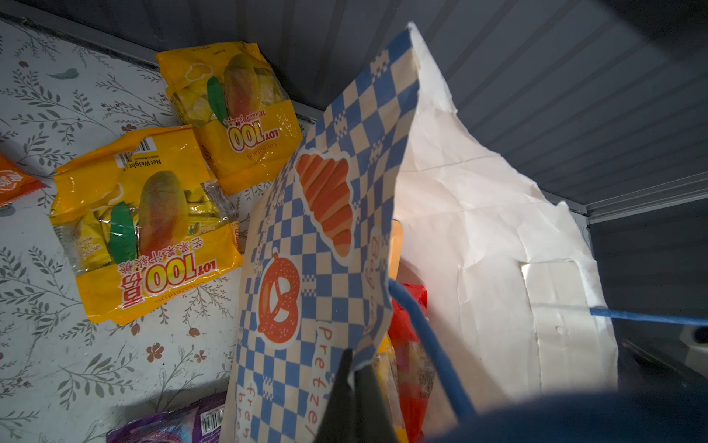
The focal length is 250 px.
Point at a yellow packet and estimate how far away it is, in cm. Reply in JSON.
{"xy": [131, 182], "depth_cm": 24.9}
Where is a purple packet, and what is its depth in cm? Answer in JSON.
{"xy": [193, 423], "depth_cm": 24.7}
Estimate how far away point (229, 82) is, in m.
0.313
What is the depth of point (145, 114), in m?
0.328
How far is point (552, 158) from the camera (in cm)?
50.3
